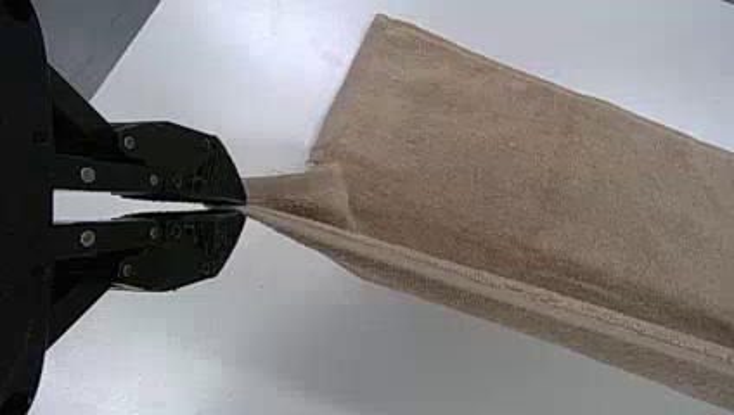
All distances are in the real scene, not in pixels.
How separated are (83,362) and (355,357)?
0.19 metres

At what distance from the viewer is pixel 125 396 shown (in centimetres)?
25.3

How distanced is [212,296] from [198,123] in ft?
0.47

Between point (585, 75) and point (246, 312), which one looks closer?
point (246, 312)

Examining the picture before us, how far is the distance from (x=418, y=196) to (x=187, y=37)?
251 millimetres

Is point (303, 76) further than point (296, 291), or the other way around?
point (303, 76)

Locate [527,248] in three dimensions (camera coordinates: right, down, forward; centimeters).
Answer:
(12.6, 3.3, 29.4)

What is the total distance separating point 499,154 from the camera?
31.9 centimetres

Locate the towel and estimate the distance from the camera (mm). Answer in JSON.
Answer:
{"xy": [535, 163], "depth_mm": 318}

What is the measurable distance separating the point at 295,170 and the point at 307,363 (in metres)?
0.15

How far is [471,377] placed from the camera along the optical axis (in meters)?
0.27

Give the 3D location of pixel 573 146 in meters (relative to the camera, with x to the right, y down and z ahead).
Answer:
(0.180, -0.052, 0.325)

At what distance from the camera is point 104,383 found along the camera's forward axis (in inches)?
10.02

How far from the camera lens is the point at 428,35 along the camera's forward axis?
35.2 centimetres

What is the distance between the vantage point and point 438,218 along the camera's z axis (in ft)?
0.98

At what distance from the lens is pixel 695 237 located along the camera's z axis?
0.31 m

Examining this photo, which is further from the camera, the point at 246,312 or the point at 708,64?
the point at 708,64

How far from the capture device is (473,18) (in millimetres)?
363
